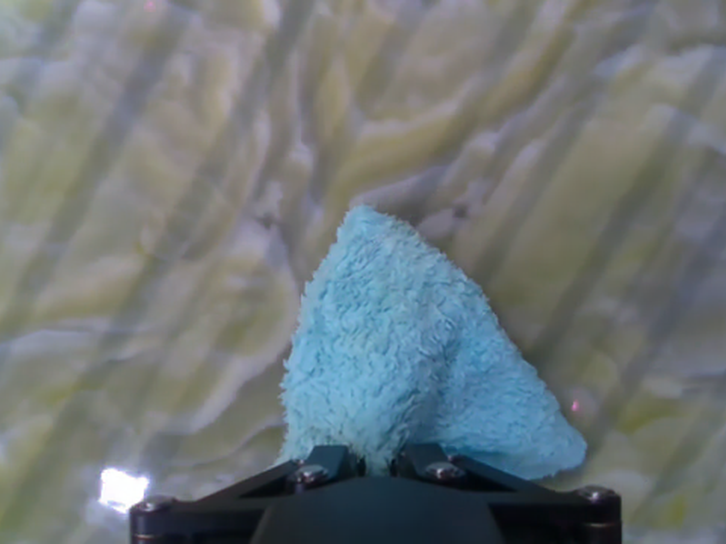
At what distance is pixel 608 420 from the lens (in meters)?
0.296

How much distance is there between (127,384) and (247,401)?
0.050 metres

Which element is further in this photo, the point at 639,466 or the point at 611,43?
the point at 639,466

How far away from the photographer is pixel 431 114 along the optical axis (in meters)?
0.278

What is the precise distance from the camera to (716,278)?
0.945ft

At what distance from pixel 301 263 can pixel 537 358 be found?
10.9 cm

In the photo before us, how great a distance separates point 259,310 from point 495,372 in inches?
4.84

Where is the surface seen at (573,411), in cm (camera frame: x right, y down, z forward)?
(9.2, 6.1, 29.5)

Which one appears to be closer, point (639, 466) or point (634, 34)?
point (634, 34)

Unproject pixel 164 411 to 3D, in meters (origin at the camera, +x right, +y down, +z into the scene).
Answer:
(-0.083, 0.059, 0.292)

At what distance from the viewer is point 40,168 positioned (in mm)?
278

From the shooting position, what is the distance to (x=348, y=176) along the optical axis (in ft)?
0.920

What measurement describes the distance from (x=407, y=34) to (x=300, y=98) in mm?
50

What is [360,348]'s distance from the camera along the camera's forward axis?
0.605 feet

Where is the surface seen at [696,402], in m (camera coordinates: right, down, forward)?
(0.146, 0.057, 0.295)

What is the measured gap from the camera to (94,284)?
28.5 centimetres

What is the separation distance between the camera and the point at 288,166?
28.0cm

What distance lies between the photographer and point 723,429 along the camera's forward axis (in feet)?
0.973

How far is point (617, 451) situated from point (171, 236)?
21.2 cm

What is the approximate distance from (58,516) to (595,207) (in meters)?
0.261
